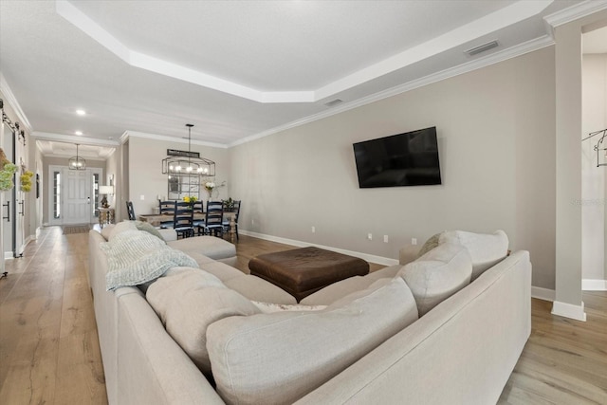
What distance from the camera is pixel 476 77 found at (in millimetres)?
3367

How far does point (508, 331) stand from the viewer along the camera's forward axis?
1507 millimetres

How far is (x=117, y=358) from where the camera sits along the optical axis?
1076 mm

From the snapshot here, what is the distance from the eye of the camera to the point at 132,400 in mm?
818

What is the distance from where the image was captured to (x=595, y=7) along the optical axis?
2363 millimetres

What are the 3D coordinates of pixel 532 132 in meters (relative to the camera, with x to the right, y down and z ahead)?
(2.50, -0.76, 2.98)

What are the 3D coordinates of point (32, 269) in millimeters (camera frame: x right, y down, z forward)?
(-3912, 973, 3947)

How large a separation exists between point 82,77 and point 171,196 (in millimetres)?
4156

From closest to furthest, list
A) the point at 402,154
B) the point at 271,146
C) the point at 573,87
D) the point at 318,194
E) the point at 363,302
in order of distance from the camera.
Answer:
the point at 363,302 < the point at 573,87 < the point at 402,154 < the point at 318,194 < the point at 271,146

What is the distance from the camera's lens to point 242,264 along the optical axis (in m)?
4.39

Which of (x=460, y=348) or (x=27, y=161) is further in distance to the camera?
(x=27, y=161)

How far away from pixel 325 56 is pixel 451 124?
1.86m

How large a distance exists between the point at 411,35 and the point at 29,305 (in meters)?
4.88

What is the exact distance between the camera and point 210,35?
9.95ft

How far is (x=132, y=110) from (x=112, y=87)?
1134mm

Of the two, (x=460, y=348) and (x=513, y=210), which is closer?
(x=460, y=348)

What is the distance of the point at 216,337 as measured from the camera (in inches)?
24.5

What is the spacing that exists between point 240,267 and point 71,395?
8.70 ft

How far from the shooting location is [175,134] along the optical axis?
7.04 metres

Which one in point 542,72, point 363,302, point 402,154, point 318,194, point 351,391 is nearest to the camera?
point 351,391

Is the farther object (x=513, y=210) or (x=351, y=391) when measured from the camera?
(x=513, y=210)

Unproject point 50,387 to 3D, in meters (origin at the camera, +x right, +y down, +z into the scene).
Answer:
(-1.48, 1.08, 1.60)

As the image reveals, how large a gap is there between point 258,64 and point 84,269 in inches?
151
